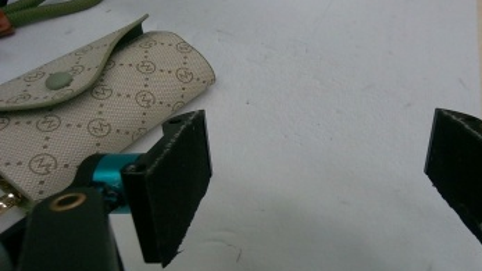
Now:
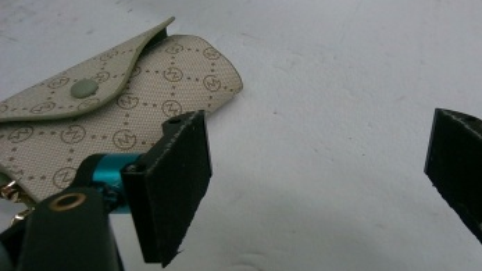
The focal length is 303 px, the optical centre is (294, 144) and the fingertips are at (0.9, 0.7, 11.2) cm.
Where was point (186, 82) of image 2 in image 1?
[159, 74]
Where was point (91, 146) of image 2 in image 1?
[66, 134]
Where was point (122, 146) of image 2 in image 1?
[97, 134]
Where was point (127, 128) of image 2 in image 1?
[101, 117]
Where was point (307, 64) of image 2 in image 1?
[280, 57]
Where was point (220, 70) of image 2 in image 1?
[192, 63]
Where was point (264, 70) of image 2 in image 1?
[238, 63]
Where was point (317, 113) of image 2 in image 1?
[288, 102]
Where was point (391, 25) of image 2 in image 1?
[361, 19]
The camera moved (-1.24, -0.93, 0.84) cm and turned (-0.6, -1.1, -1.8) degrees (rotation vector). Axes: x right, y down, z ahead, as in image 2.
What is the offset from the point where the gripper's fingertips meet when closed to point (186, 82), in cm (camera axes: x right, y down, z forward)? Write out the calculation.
Match in image 1: (159, 74)
Lens distortion: small
Without the rotation = (159, 74) rotated by (0.6, 1.1, 1.8) degrees = (168, 67)
Shift in x = 168 - 186 = -18 px
Pixels from centre = 168 - 294 = -126 px
Depth = (focal length × move right - pixels from centre × move ahead) / shift = (303 × (-1.24) - (-126) × 0.84) / (-18) = (-375.72 - (-105.84)) / (-18) = -269.88 / (-18) = 15.0 cm
Right of the camera = (x - centre x) × depth / focal length = (186 - 294) × 15.0 / 303 = -5.3 cm
Down from the camera = (y - centre y) × depth / focal length = (82 - 144) × 15.0 / 303 = -3.1 cm
From the fingertips = (right, down, depth) - fingertips = (-5.3, -3.1, 15.0) - (0.9, 0.7, 11.2) = (-6.2, -3.8, 3.8) cm
Would closing now pinch that exact spot? no
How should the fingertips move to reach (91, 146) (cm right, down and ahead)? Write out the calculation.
Match in image 1: (66, 134)
Lens distortion: small
Without the rotation = (66, 134) rotated by (0.6, 1.1, 1.8) degrees = (75, 124)
Shift in y = 124 - 146 = -22 px
Pixels from centre = 124 - 144 = -20 px
Depth = (focal length × move down - pixels from centre × move ahead) / shift = (303 × (-0.93) - (-20) × 0.84) / (-22) = (-281.79 - (-16.8)) / (-22) = -264.99 / (-22) = 12.0 cm
Right of the camera = (x - centre x) × depth / focal length = (91 - 294) × 12.0 / 303 = -8.0 cm
Down from the camera = (y - centre y) × depth / focal length = (146 - 144) × 12.0 / 303 = 0.1 cm
From the fingertips = (right, down, depth) - fingertips = (-8.0, 0.1, 12.0) - (0.9, 0.7, 11.2) = (-8.9, -0.6, 0.8) cm
Would closing now pinch that exact spot? no
